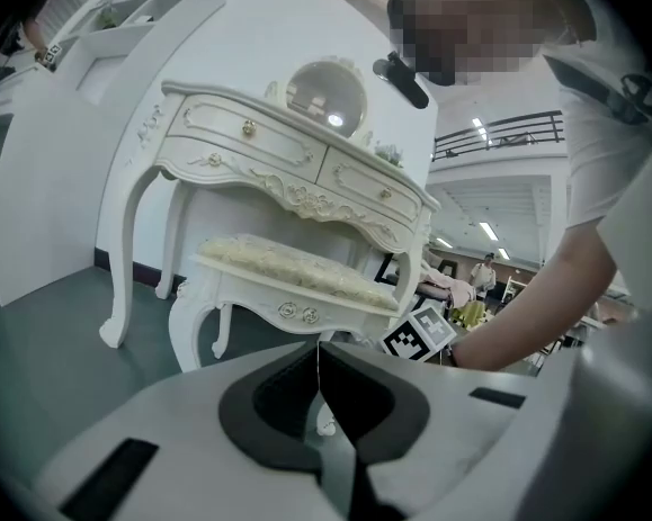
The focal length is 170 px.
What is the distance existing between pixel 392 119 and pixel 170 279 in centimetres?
152.7

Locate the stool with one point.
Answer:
(296,266)

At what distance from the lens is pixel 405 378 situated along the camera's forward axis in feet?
0.21

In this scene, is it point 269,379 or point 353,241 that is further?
point 353,241

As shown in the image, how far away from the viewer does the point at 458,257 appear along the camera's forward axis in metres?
5.22

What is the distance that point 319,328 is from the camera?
252 millimetres

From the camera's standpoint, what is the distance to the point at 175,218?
55.9 centimetres

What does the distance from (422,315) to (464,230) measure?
214.82 inches

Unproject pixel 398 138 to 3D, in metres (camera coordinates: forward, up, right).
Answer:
(0.914, 0.775, 0.466)

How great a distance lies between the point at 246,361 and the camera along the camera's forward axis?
0.08 meters

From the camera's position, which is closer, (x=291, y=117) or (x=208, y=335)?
(x=291, y=117)

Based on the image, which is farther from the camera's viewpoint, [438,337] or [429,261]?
[429,261]

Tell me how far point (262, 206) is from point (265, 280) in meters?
0.65

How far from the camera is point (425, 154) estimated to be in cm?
105.1

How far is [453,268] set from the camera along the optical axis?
0.91m

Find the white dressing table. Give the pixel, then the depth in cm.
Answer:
(286, 140), 36.3 cm

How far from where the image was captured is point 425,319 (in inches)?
9.14

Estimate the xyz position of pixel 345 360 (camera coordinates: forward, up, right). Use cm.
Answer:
(8.3, -5.3, 1.1)

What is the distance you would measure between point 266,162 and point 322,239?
1.905 ft
